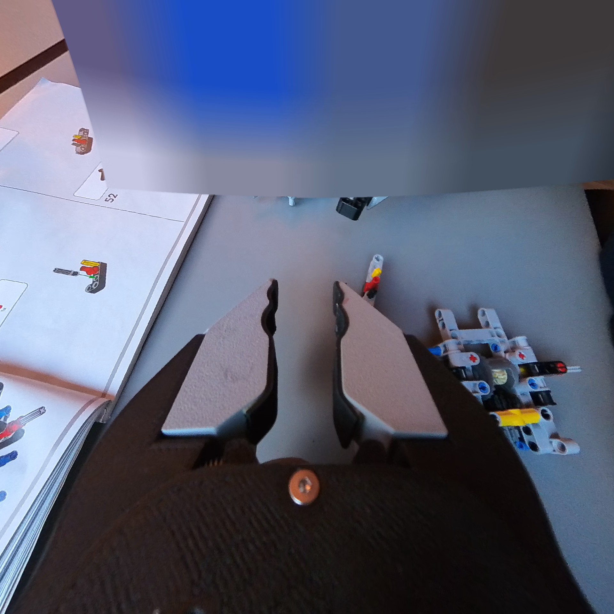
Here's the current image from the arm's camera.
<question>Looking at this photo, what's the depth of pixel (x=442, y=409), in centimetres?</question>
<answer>roughly 6.9cm</answer>
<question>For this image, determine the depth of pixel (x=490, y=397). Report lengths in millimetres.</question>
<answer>roughly 146mm</answer>
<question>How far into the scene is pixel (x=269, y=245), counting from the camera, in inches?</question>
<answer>roughly 7.9in</answer>
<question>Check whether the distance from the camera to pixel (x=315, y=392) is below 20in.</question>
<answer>yep</answer>
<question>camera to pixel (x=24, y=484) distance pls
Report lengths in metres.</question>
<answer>roughly 0.116m</answer>
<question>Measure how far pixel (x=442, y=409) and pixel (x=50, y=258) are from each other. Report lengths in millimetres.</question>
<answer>roughly 240mm</answer>
